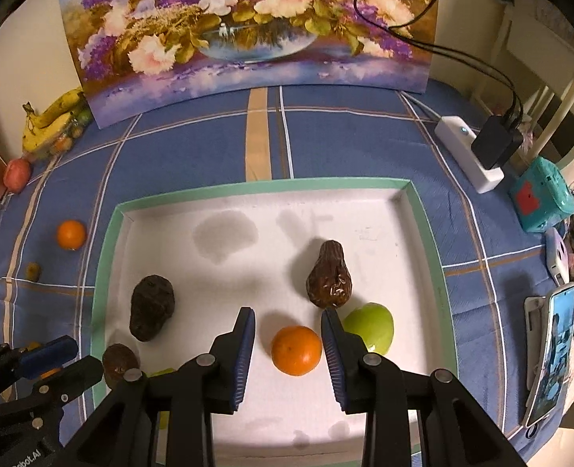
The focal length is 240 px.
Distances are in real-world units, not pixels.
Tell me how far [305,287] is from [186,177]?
0.557 feet

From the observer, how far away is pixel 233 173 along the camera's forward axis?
241 millimetres

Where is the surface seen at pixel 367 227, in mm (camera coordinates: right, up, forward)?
(74, 6, 215)

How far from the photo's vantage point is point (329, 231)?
214 millimetres

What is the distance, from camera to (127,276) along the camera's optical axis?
198 millimetres

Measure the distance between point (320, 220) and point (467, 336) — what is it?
0.182 m

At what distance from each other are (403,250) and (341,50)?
11.85 inches

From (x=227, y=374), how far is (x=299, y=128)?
26.5cm

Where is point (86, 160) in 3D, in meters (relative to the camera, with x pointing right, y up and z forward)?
(-0.325, 0.127, 0.284)

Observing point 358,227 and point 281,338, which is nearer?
point 281,338

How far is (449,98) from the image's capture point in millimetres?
342

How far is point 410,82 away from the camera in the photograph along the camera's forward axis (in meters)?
0.313

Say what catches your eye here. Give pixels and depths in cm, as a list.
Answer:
- green fruit [370, 328]: 14.1 cm
- tray [104, 253]: 18.2 cm
- dark avocado [330, 281]: 16.2 cm

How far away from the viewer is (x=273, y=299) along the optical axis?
0.617 feet

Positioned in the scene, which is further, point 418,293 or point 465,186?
point 465,186

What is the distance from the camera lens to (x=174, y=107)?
12.60 inches

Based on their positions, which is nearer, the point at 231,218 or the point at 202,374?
the point at 202,374

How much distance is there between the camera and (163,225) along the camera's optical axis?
0.221m
